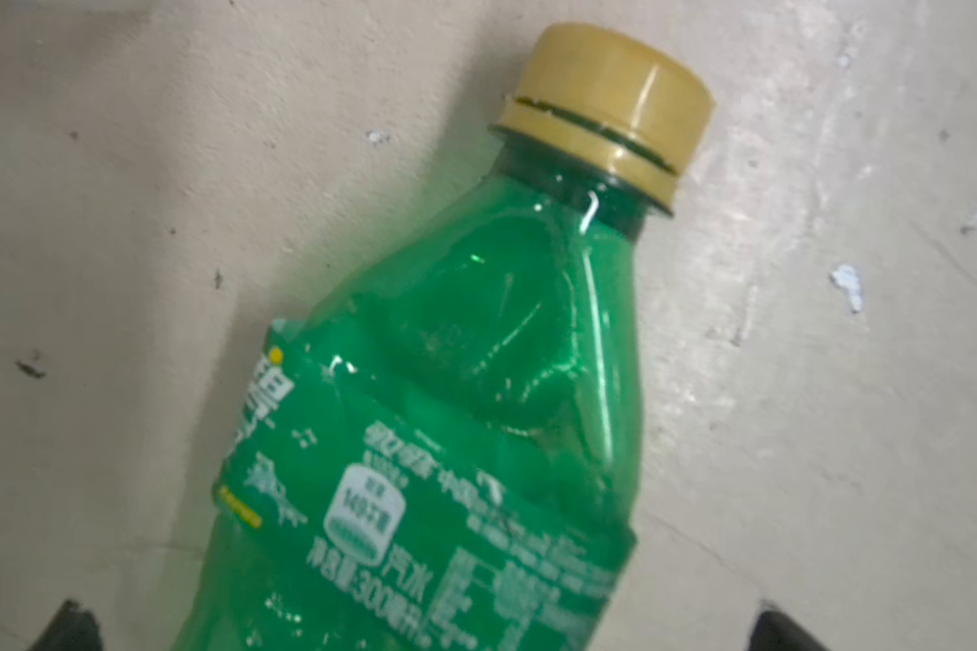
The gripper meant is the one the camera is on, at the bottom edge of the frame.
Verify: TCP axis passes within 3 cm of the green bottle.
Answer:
yes
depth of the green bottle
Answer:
10.0 cm
